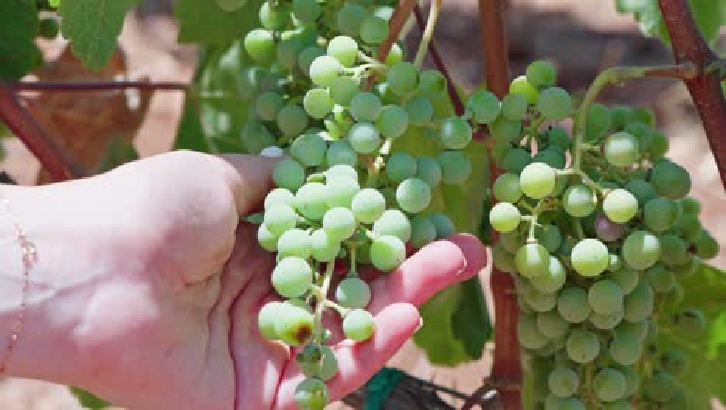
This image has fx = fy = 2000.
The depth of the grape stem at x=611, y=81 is 64.7 centimetres.
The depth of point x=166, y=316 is 63.3 centimetres.
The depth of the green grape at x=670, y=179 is 65.6 centimetres.
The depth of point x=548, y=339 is 67.9 centimetres.
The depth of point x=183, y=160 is 65.0 centimetres.
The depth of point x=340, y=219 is 60.8 centimetres.
